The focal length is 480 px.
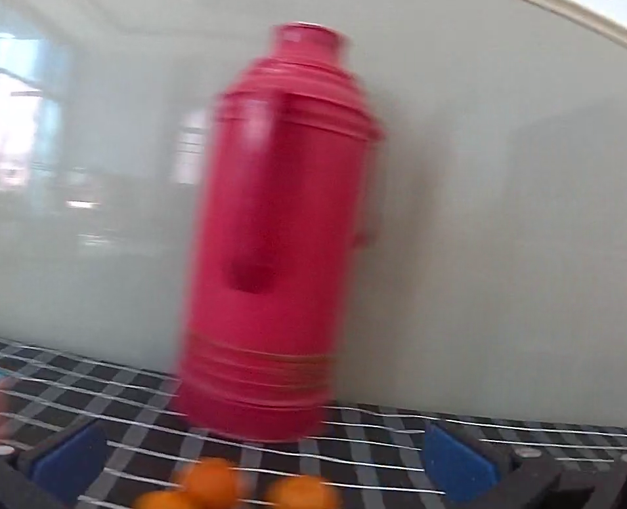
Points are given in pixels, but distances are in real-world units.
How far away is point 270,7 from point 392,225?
280 millimetres

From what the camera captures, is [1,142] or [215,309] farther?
[1,142]

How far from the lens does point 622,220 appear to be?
54.2 cm

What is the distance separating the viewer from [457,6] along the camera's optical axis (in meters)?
0.516

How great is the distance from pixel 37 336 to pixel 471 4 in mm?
648

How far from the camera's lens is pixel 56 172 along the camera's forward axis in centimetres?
49.5

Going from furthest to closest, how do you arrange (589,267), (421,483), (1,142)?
(589,267)
(1,142)
(421,483)

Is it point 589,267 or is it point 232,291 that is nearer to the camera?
point 232,291

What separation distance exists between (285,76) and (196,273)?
17.8 cm

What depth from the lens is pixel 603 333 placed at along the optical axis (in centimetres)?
54.6

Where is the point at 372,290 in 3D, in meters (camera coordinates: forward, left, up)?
(0.521, -0.063, -0.038)

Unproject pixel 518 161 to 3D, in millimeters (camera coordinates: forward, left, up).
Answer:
(528, -239, 112)

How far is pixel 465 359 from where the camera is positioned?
53.2 centimetres

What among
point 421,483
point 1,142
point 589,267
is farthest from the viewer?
point 589,267

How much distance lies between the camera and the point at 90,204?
1.638 feet

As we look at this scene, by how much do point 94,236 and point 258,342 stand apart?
0.251 metres

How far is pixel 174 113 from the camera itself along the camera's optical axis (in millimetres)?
502

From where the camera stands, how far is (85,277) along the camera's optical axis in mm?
500

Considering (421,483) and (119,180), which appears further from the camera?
(119,180)

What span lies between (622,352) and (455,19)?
46.8cm

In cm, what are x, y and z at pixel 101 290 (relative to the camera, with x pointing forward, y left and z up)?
(50.2, 23.2, -3.6)

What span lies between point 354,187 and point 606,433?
0.457 m

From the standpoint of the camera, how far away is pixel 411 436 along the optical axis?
1.435 feet
